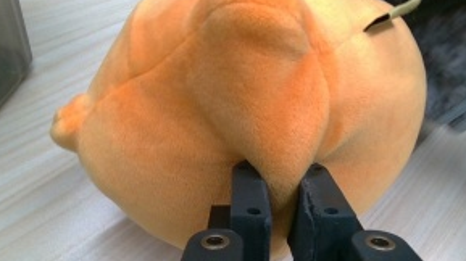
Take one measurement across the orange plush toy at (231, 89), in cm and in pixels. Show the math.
True size ~ 10.3 cm
Endpoints: (131, 15), (376, 198)
Apparent size = sqrt((376 - 131)**2 + (198 - 15)**2) = 306 px
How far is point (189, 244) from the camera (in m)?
0.07
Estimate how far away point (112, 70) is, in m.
0.10
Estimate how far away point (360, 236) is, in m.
0.07
